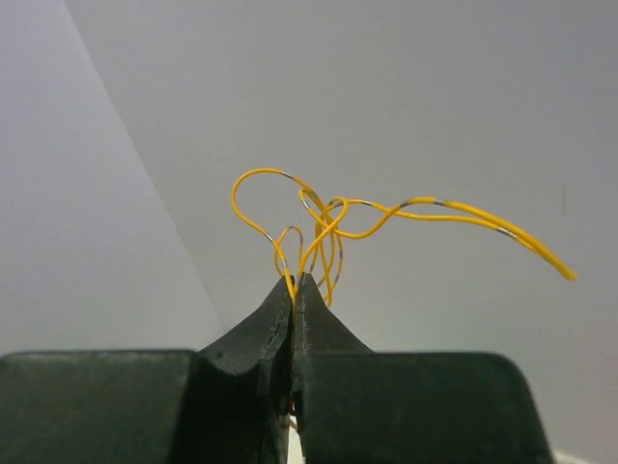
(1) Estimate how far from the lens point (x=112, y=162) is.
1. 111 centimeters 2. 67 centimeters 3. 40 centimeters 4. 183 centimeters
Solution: 2.
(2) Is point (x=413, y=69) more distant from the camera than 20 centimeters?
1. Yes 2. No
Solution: 1.
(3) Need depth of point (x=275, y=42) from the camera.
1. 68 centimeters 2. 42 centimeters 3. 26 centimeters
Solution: 2.
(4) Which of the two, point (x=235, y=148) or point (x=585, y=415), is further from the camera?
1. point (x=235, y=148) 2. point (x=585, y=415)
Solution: 1.
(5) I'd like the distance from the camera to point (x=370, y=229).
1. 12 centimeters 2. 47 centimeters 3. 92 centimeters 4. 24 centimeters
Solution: 2.
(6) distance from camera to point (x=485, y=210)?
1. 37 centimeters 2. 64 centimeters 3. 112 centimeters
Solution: 1.
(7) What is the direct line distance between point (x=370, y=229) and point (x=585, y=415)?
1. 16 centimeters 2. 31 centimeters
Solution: 2.
